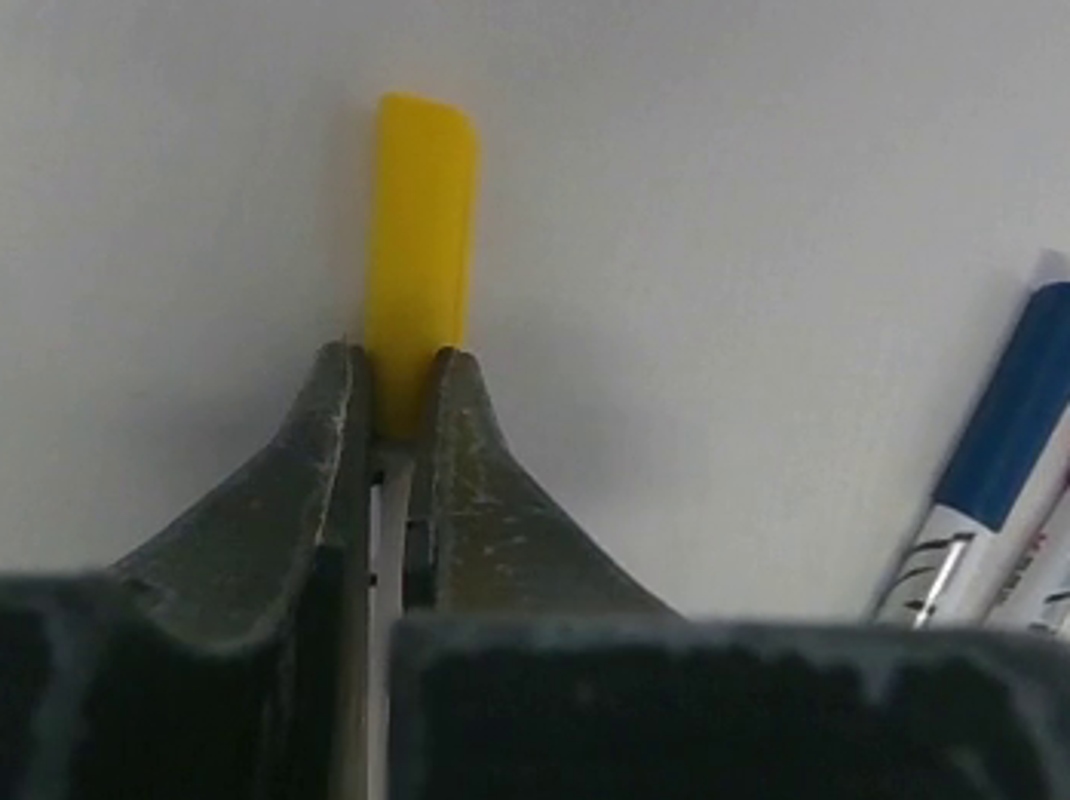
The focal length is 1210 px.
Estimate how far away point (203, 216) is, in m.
0.143
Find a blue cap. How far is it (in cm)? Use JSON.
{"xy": [1065, 320], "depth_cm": 19.3}
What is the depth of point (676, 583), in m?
0.176
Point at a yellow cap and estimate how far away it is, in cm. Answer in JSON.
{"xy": [424, 142], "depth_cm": 15.0}
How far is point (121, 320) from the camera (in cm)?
14.0
